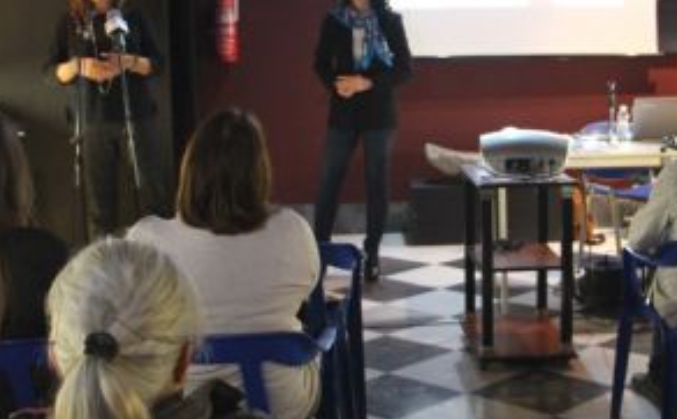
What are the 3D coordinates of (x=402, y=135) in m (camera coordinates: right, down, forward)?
(0.39, -0.45, 7.45)

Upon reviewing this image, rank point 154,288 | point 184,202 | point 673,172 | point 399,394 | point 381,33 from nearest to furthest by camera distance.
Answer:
point 154,288, point 184,202, point 673,172, point 399,394, point 381,33

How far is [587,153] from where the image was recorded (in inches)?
203

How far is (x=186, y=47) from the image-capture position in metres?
7.21

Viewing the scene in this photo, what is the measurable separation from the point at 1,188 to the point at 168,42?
165 inches

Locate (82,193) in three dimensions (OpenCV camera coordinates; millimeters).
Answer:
(-1282, -81, 6231)

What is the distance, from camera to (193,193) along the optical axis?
279 cm

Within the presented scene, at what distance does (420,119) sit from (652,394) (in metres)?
3.54

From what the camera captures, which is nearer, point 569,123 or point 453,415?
point 453,415

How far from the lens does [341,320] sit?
3.29 metres

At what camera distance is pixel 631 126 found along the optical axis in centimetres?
564

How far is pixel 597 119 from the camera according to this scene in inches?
293

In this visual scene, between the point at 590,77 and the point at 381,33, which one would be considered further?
the point at 590,77

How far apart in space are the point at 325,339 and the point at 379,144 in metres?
3.18

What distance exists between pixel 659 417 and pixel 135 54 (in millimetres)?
2990

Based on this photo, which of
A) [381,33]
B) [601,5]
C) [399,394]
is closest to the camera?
[399,394]

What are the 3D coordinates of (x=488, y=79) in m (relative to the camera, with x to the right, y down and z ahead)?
(0.91, -0.79, 7.44)

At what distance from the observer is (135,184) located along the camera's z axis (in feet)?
19.9

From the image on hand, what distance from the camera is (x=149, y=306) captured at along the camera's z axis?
5.24 ft

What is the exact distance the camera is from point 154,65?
573cm

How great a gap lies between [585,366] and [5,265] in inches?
101

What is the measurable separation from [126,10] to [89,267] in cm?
434
